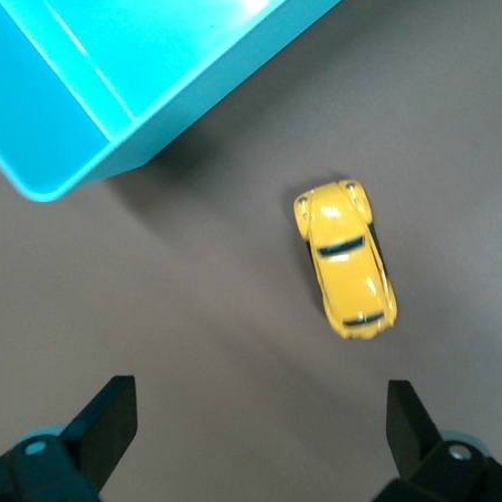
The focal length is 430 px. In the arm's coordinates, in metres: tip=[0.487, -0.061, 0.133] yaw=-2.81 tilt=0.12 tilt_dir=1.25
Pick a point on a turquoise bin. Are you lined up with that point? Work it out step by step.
Turquoise bin: at (73, 74)
Where the gripper would land: (288, 295)
Offset right in the picture ≈ -0.139 m
Offset up in the picture ≈ 0.150 m
Picture right, in the arm's axes = (cos(yaw), sin(yaw)) = (cos(-2.81), sin(-2.81)) = (-0.946, -0.326)
Picture up, in the arm's axes = (-sin(yaw), cos(yaw)) = (0.326, -0.946)
Move = offset right × picture right + offset up × picture up = -0.139 × (-0.946, -0.326) + 0.150 × (0.326, -0.946) = (0.180, -0.097) m
New position = tip + move = (0.487, -0.061) + (0.180, -0.097) = (0.667, -0.158) m
Length of the move = √(0.180² + (-0.097)²) = 0.204 m
Lined up (within 0.02 m)? 0.204 ≥ 0.02, so no
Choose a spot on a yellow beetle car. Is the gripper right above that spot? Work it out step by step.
Yellow beetle car: at (333, 212)
Where the gripper would land: (288, 295)
Offset right in the picture ≈ 0.030 m
Offset up in the picture ≈ 0.062 m
Picture right, in the arm's axes = (cos(yaw), sin(yaw)) = (cos(-2.81), sin(-2.81)) = (-0.946, -0.326)
Picture up, in the arm's axes = (-sin(yaw), cos(yaw)) = (0.326, -0.946)
Move = offset right × picture right + offset up × picture up = 0.030 × (-0.946, -0.326) + 0.062 × (0.326, -0.946) = (-0.008, -0.068) m
New position = tip + move = (0.487, -0.061) + (-0.008, -0.068) = (0.479, -0.129) m
Length of the move = √((-0.008)² + (-0.068)²) = 0.068 m
Lined up (within 0.02 m)? 0.068 ≥ 0.02, so no
